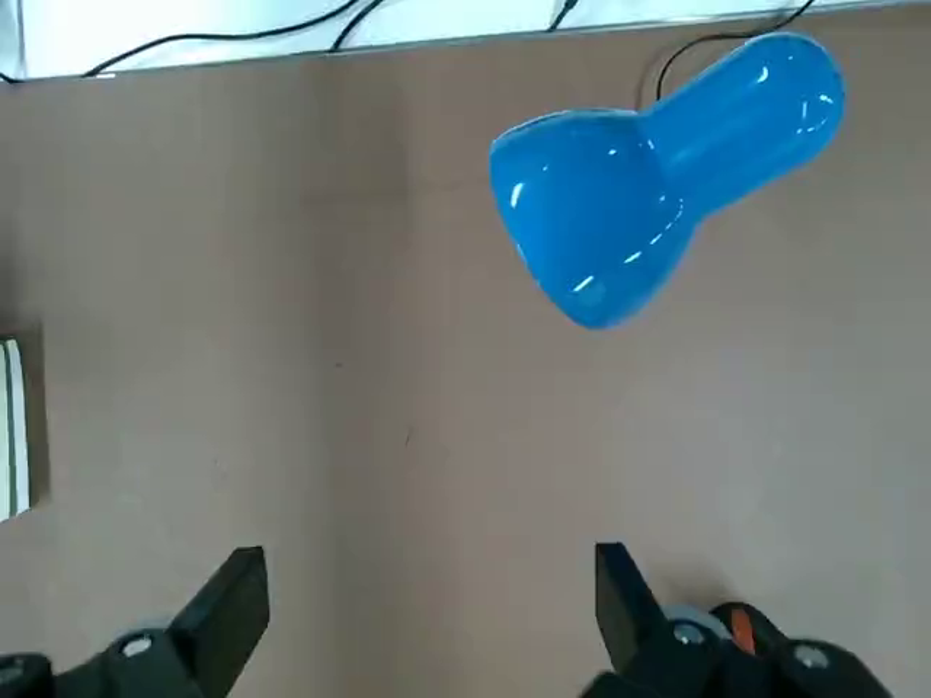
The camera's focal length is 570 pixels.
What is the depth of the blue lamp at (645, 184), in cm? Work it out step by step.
Real size ≈ 13.9 cm
Endpoints: (516, 249), (844, 86)
Size in pixels = sqrt((844 - 516)^2 + (249 - 86)^2) = 366 px
Depth = focal length * real size / size in pixels = 570 * 13.9 / 366 = 21.6 cm
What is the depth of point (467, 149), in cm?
54.8
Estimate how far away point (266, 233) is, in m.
0.550
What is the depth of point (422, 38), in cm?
54.8
